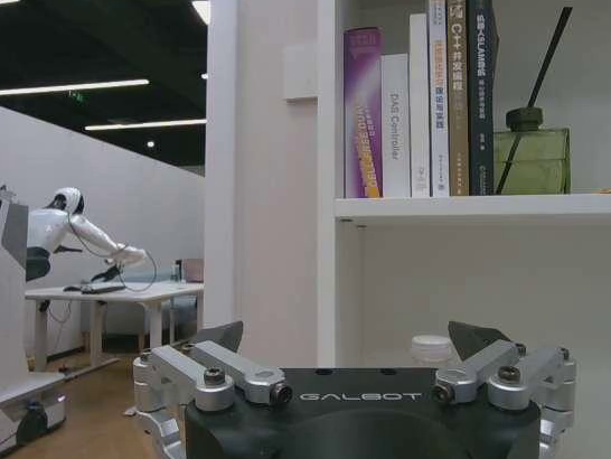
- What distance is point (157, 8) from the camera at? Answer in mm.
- 5260 mm
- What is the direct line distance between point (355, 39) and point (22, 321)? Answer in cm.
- 249.9 cm
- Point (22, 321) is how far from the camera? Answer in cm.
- 234.6 cm
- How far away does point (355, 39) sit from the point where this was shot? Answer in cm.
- 50.0 cm
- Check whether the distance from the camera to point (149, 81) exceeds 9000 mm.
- No
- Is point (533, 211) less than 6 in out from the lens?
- No
